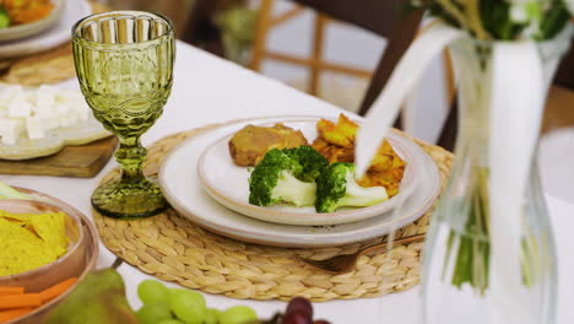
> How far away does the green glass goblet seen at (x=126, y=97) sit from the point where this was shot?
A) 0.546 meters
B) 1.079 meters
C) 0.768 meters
B
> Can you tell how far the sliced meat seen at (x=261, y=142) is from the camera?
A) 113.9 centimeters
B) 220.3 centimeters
A
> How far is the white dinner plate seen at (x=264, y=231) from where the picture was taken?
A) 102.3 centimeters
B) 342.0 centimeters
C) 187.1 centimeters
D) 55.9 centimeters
A
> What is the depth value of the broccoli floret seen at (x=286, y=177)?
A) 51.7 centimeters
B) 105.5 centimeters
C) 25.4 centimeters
B
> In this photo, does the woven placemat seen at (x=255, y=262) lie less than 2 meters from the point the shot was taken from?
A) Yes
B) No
A
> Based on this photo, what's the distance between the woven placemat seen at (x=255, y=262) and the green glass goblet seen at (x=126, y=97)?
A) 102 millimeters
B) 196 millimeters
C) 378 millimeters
B
